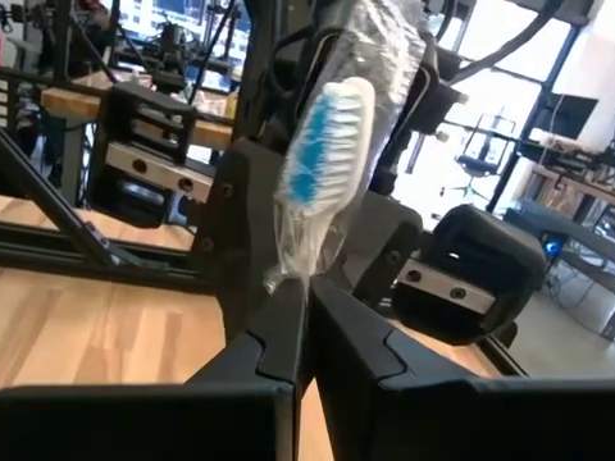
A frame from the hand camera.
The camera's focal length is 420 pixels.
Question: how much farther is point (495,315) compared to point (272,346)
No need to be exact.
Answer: 12 cm.

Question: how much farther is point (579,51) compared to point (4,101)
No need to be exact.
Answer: 287 cm.

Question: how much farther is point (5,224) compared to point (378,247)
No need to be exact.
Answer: 30 cm.

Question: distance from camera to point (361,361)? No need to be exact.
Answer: 7 cm.

